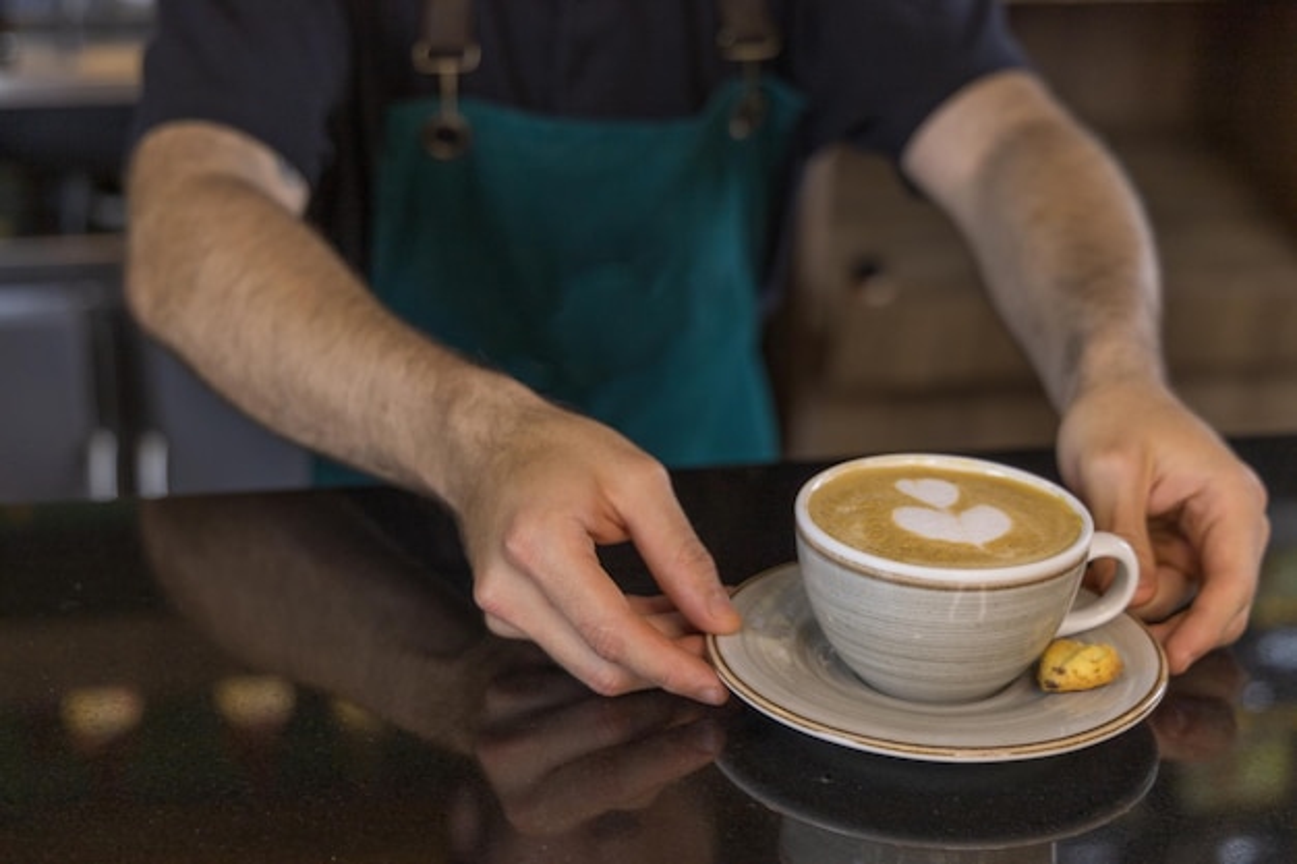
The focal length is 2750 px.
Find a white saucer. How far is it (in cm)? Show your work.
Position in the image: (920, 730)
Opposite edges: (713, 659), (1148, 713)
Size in pixels = √((1148 - 713)² + (713 - 659)²) = 438 px
True size ≈ 16.1 cm
Distance from the camera = focal length · true size / size in pixels = 2750 · 16.1 / 438 = 101.1 cm
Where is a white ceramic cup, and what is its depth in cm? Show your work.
Position in the image: (949, 599)
Opposite edges: (809, 591), (1132, 595)
Size in pixels = √((1132 - 809)² + (595 - 591)²) = 323 px
True size ≈ 11.6 cm
Distance from the camera = focal length · true size / size in pixels = 2750 · 11.6 / 323 = 98.8 cm
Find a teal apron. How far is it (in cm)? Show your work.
Position in the image: (595, 264)
Opposite edges: (380, 181), (757, 322)
Size in pixels = √((757 - 380)² + (322 - 181)²) = 403 px
True size ≈ 24.8 cm
Distance from the camera = focal length · true size / size in pixels = 2750 · 24.8 / 403 = 169.2 cm
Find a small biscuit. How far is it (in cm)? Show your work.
Position in the image: (1076, 666)
Opposite edges: (1036, 672), (1119, 661)
Size in pixels = √((1119 - 1036)² + (672 - 661)²) = 84 px
True size ≈ 3.1 cm
Distance from the camera = focal length · true size / size in pixels = 2750 · 3.1 / 84 = 101.5 cm
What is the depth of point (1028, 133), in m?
1.58
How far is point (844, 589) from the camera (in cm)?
99.6
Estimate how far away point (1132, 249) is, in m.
1.47
